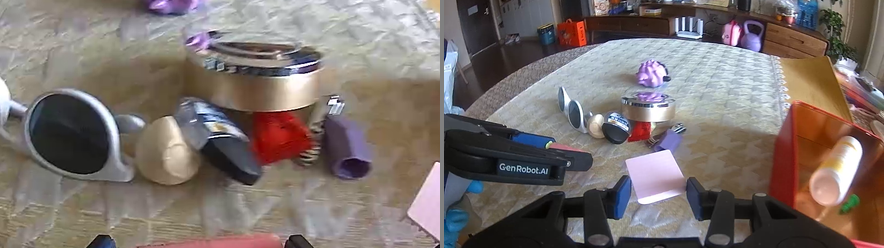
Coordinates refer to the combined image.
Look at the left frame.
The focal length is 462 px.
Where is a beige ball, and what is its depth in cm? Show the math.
Pixel: (166, 158)
Endpoints: (143, 127), (181, 183)
Size in the image = √((181 - 143)² + (183 - 127)²) = 68 px
Physical size ≈ 3.1 cm
Distance from the camera = focal length · physical size / size in the image = 462 · 3.1 / 68 = 21.1 cm
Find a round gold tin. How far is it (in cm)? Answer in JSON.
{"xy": [252, 79], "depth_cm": 22.4}
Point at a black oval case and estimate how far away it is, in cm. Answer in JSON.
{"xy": [219, 140], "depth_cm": 20.6}
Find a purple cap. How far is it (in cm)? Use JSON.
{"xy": [349, 147], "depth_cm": 22.7}
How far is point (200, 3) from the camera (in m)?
0.32
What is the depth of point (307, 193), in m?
0.23
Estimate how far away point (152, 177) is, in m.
0.21
